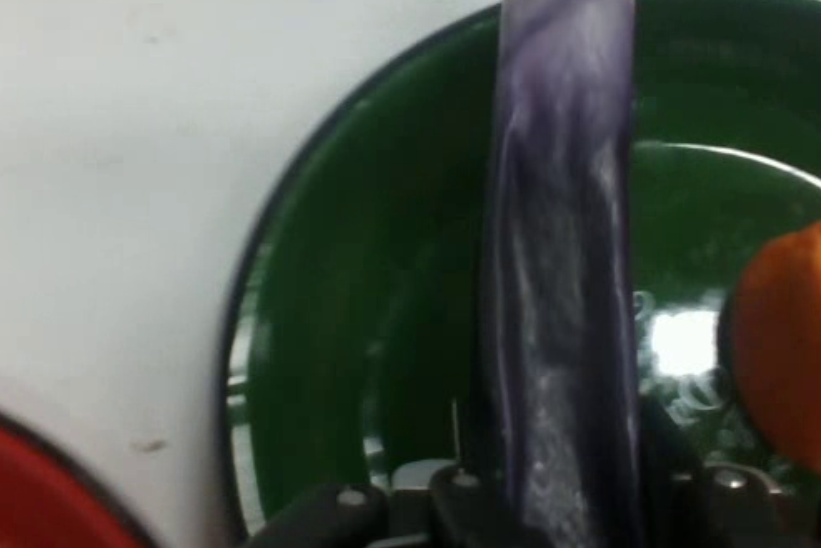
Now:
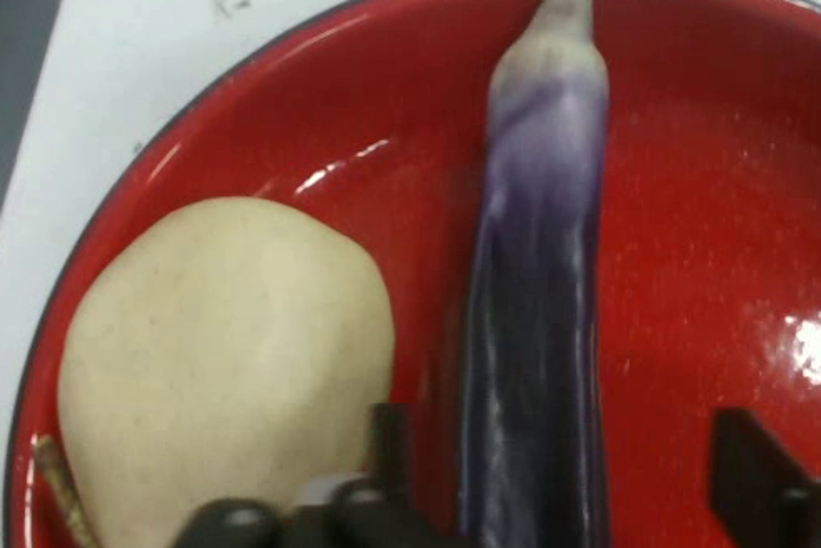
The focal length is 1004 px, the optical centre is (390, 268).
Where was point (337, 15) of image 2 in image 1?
out of view
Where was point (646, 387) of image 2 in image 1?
out of view
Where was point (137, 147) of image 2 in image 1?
out of view
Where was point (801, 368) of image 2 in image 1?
out of view
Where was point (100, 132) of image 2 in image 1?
out of view
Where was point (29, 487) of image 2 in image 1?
out of view
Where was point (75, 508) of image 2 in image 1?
out of view
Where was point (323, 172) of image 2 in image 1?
out of view
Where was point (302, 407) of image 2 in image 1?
out of view
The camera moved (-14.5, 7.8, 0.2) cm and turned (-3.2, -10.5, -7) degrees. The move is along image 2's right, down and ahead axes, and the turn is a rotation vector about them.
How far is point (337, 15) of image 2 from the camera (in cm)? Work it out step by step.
Same point in image 1: out of view, so can't triangulate
Depth by eye: about 25.6 cm
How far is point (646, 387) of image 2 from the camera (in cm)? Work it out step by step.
Same point in image 1: out of view, so can't triangulate
Depth by eye: about 24.6 cm
